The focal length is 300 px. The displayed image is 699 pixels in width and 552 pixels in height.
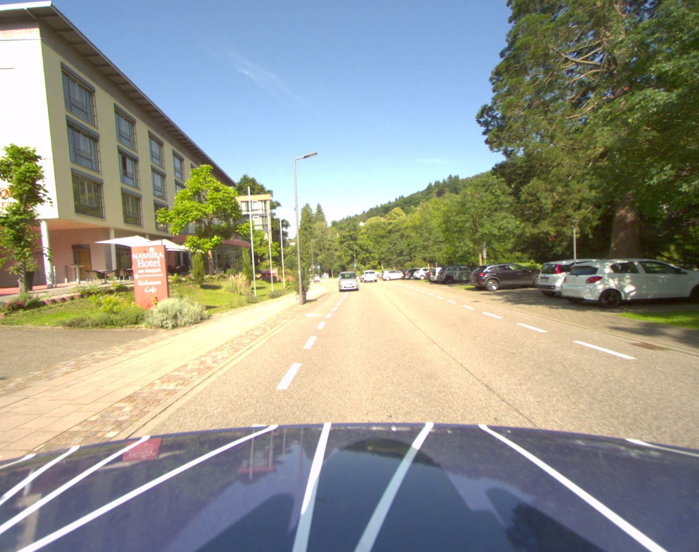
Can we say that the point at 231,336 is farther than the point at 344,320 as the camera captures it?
No

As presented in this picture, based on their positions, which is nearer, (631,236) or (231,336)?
(231,336)

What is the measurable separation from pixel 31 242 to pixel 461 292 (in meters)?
20.7

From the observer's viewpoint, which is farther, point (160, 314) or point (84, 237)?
point (84, 237)

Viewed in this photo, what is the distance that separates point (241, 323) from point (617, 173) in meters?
10.9

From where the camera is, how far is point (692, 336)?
6773mm

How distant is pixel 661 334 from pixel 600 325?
1.21 meters

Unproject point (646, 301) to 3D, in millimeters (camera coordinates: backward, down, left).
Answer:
(-9856, 769, -8901)

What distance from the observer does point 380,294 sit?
20.1m

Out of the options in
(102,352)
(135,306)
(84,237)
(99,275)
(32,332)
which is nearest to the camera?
(102,352)

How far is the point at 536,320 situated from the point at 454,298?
23.0ft

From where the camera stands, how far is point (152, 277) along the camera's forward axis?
31.8ft

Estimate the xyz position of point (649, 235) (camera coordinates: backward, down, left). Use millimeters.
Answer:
(-29743, -3737, -27186)

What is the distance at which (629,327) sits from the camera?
25.7 ft

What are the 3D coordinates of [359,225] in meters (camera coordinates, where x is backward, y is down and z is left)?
(-68.07, -11.43, -1.84)

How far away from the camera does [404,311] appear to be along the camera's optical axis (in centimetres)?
1192

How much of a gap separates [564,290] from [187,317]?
12636 mm

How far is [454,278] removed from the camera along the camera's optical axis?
2658 centimetres

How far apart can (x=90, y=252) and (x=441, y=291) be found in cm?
2341

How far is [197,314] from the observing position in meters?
9.50

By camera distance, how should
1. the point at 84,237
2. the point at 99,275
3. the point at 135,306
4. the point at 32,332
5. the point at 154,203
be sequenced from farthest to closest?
the point at 154,203
the point at 84,237
the point at 99,275
the point at 135,306
the point at 32,332

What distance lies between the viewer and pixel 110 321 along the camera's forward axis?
27.1ft

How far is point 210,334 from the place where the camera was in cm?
819
